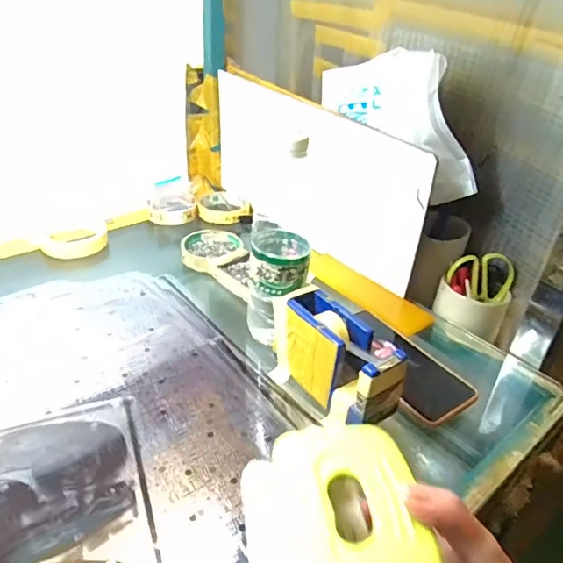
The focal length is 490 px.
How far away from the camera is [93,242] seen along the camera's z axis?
0.71 metres

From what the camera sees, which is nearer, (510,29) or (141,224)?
(510,29)

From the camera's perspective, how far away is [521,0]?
54.3 centimetres

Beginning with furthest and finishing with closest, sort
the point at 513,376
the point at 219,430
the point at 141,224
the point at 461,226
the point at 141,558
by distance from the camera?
the point at 141,224 → the point at 461,226 → the point at 513,376 → the point at 219,430 → the point at 141,558

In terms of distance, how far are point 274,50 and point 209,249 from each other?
0.49 metres

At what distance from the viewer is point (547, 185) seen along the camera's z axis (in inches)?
21.73

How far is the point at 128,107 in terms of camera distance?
815mm

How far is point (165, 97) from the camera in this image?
0.80 metres

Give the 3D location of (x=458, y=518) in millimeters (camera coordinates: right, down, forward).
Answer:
(90, 121, 249)

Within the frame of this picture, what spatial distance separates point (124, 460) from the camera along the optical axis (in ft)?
1.30

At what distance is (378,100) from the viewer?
1.936 feet

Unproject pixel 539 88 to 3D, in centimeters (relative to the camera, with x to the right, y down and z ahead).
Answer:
(28.5, -21.3, 54.0)

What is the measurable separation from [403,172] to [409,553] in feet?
1.38

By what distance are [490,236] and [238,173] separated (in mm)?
422

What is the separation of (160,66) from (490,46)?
19.51 inches

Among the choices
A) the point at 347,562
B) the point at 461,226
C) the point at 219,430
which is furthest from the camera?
the point at 461,226

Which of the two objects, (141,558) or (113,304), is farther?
(113,304)

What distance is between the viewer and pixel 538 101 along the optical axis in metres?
0.55

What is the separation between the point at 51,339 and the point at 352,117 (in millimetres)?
440

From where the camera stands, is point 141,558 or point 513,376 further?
point 513,376

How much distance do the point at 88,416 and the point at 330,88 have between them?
50.2cm

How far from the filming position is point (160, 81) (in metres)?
0.80

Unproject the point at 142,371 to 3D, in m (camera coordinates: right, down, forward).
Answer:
(-0.139, 0.090, 0.490)
